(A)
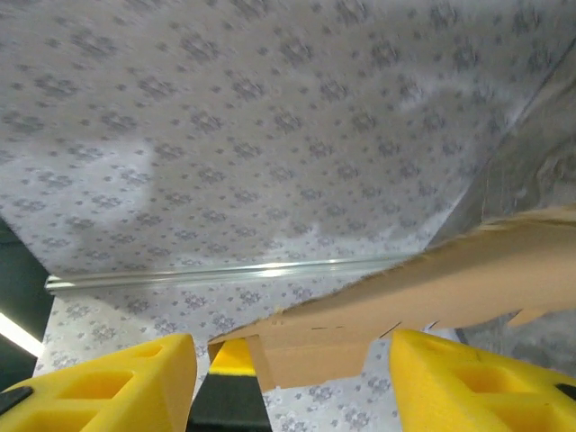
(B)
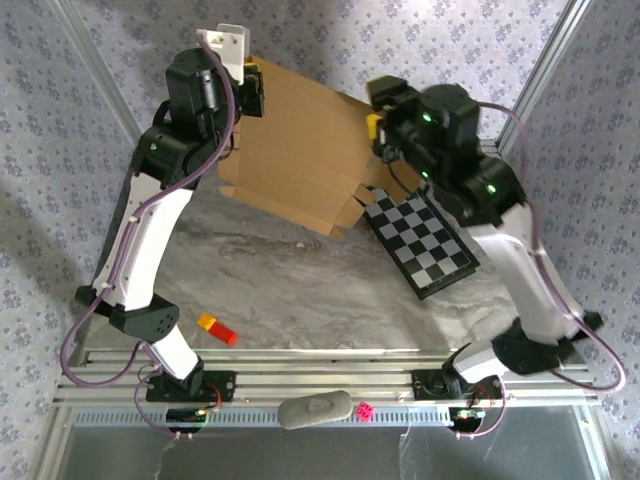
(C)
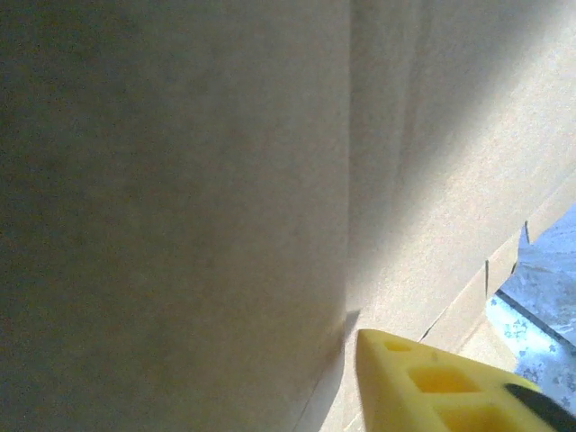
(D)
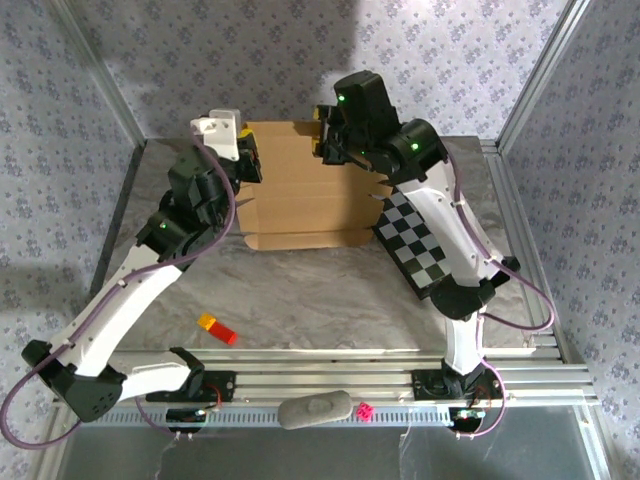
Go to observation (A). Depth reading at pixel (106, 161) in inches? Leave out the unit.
22.7

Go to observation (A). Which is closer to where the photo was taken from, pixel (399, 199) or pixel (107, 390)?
pixel (107, 390)

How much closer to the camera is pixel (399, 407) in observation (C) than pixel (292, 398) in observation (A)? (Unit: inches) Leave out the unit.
25.9

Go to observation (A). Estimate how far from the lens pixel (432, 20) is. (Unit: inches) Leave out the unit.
18.5

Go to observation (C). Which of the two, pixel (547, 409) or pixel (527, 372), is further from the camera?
pixel (527, 372)

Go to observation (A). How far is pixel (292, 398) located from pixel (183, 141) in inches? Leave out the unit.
21.6

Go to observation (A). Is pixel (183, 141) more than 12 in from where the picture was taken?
Yep.

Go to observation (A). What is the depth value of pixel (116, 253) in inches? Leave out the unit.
30.5

